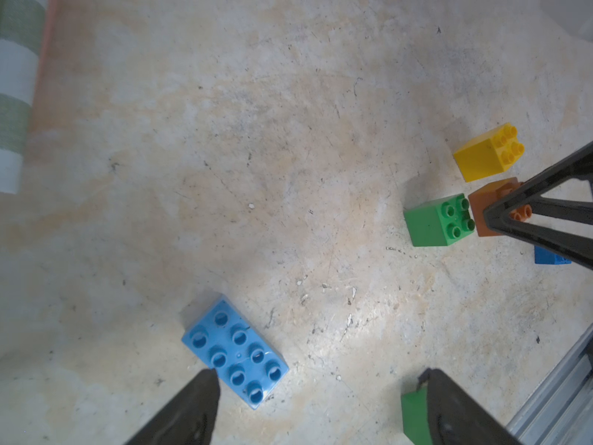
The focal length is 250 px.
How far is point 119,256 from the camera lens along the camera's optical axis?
0.509 ft

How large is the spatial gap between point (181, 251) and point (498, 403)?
328mm

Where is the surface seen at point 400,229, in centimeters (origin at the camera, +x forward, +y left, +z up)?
(21.4, -9.3, -0.6)

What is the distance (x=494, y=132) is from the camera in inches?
8.18

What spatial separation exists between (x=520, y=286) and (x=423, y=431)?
188 mm

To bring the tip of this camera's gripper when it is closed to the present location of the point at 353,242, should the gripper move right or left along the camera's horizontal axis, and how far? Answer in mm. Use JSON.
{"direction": "right", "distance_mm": 41}

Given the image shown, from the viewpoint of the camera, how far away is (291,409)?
6.93 inches

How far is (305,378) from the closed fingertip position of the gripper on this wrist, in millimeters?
103

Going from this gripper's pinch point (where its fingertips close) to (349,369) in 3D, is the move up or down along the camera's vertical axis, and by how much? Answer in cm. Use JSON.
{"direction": "down", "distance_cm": 5.5}

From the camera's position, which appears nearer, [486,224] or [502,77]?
[486,224]

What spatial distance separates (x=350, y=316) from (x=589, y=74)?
18.23 inches

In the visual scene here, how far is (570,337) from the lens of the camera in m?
0.28

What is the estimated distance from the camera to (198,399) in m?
0.08

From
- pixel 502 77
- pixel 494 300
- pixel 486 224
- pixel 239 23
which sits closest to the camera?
pixel 486 224

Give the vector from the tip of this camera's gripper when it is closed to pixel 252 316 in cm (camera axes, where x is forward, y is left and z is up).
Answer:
(8.1, 3.7, -0.8)

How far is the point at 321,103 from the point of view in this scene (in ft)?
0.66

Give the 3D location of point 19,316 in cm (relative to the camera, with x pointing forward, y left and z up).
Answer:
(14.0, 14.8, -4.7)

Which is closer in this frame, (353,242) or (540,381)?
(353,242)

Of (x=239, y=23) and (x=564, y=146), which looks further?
(x=564, y=146)

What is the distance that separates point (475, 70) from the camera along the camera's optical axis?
25.6 centimetres

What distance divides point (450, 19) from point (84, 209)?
1.147ft

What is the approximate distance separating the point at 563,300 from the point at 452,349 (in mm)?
186

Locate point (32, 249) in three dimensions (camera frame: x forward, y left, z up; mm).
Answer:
(144, 143, -14)

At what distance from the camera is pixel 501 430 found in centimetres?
5.8

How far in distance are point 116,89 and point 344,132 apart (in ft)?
0.51

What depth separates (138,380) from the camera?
0.15 metres

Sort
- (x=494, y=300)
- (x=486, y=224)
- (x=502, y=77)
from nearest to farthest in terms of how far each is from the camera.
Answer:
(x=486, y=224) → (x=494, y=300) → (x=502, y=77)
